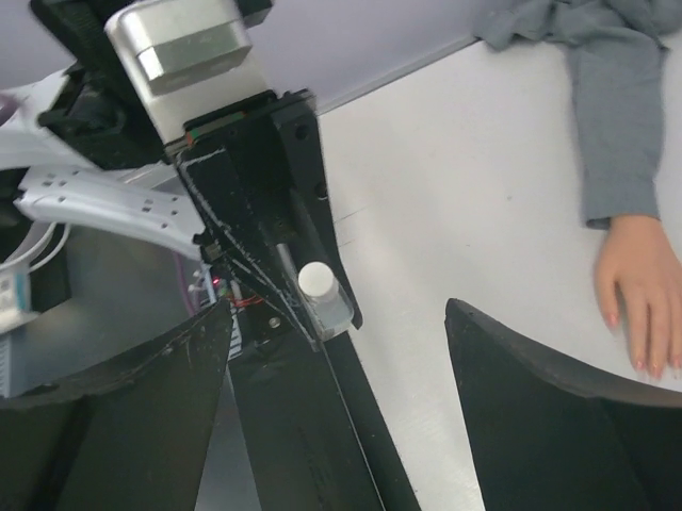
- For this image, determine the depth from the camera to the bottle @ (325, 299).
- It's about 18 cm away.
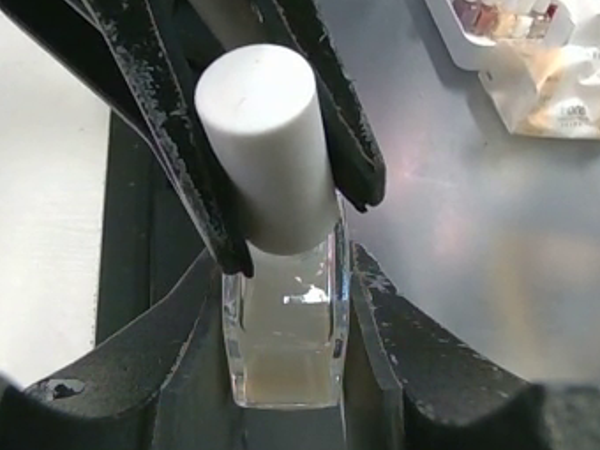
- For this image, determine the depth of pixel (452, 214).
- It's about 63 cm away.
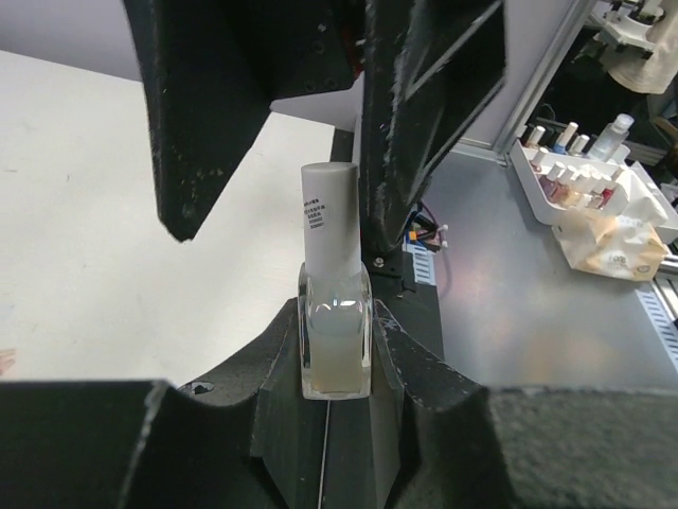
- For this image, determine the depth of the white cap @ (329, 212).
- It's about 11 cm away.
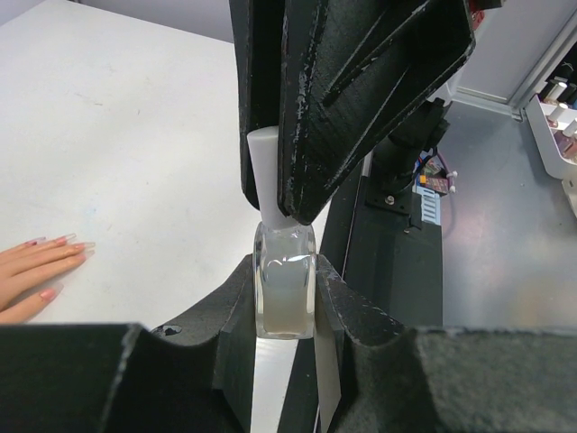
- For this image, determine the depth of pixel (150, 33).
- It's about 73 cm away.
